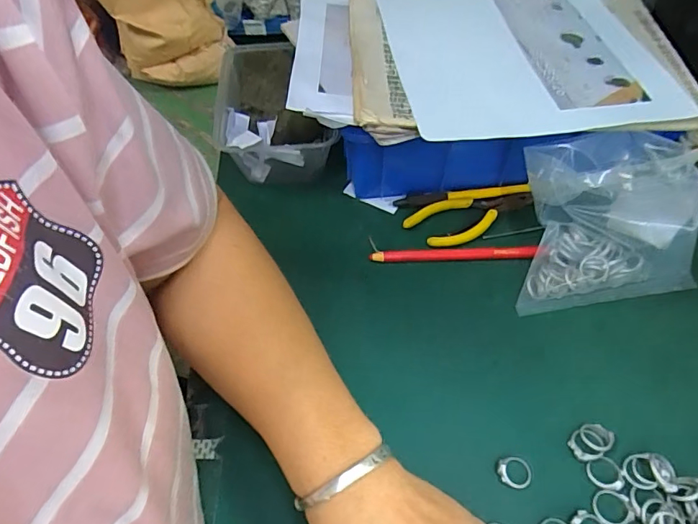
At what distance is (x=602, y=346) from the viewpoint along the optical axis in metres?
0.363

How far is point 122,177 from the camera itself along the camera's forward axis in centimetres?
21.0

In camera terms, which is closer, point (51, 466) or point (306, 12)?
point (51, 466)

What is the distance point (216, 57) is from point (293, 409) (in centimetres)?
192.9

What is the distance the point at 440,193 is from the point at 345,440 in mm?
267

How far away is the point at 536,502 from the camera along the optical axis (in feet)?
0.976

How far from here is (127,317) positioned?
0.212 m

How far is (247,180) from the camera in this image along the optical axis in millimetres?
463

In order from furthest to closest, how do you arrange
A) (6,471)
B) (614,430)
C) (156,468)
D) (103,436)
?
1. (614,430)
2. (156,468)
3. (103,436)
4. (6,471)

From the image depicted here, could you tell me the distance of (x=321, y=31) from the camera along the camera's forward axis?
452mm

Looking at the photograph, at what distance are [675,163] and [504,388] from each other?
0.187 meters

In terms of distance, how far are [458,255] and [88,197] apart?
0.294 meters

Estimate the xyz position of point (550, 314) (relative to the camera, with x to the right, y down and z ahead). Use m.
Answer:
(0.157, 0.041, 0.377)

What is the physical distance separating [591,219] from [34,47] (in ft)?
1.107

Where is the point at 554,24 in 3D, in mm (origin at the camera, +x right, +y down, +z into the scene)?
(186, -214, 440)

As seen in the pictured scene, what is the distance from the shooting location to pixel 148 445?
20.5cm

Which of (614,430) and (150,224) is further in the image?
(614,430)

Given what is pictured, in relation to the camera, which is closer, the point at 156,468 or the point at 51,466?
the point at 51,466

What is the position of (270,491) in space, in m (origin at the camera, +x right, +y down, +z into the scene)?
(-0.049, 0.143, 0.298)

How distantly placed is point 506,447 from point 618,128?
0.244 m

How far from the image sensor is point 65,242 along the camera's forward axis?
0.181 m

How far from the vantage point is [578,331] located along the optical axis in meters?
0.370

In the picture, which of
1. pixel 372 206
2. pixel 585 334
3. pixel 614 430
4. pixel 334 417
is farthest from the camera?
pixel 372 206
